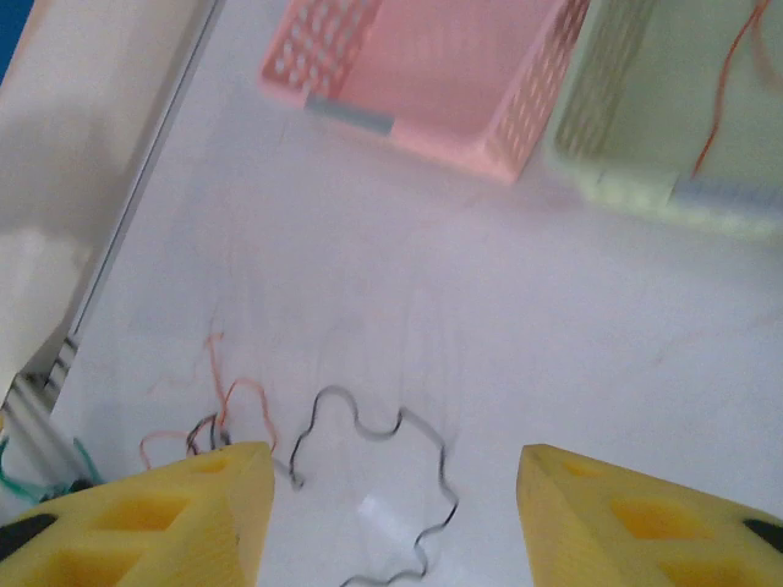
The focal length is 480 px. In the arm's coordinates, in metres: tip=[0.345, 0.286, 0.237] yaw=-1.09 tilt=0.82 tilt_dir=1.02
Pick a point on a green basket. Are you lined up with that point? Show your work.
Green basket: at (631, 119)
Where the gripper would land if it went straight down: (573, 420)
Gap right in the image ≈ 0.048 m
Gap up in the image ≈ 0.185 m
Image right, in the arm's axes = (cos(yaw), sin(yaw)) = (cos(-1.09), sin(-1.09)) = (0.462, -0.887)
Image up, in the arm's axes = (-sin(yaw), cos(yaw)) = (0.887, 0.462)
Move = gap right * image right + gap up * image up = 0.048 * (0.462, -0.887) + 0.185 * (0.887, 0.462) = (0.186, 0.043) m
New position = tip + move = (0.345, 0.286) + (0.186, 0.043) = (0.531, 0.329) m
Length of the move = sqrt(0.186^2 + 0.043^2) = 0.191 m
Lined up (within 0.02 m)? 0.191 >= 0.02, so no
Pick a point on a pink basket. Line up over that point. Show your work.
Pink basket: at (455, 80)
Where the gripper would land if it went straight down: (573, 420)
Gap right in the image ≈ -0.068 m
Gap up in the image ≈ 0.252 m
Image right, in the arm's axes = (cos(yaw), sin(yaw)) = (cos(-1.09), sin(-1.09)) = (0.462, -0.887)
Image up, in the arm's axes = (-sin(yaw), cos(yaw)) = (0.887, 0.462)
Move = gap right * image right + gap up * image up = -0.068 * (0.462, -0.887) + 0.252 * (0.887, 0.462) = (0.192, 0.177) m
New position = tip + move = (0.345, 0.286) + (0.192, 0.177) = (0.537, 0.463) m
Length of the move = sqrt(0.192^2 + 0.177^2) = 0.261 m
Lined up to begin with (within 0.02 m)? 0.261 >= 0.02, so no
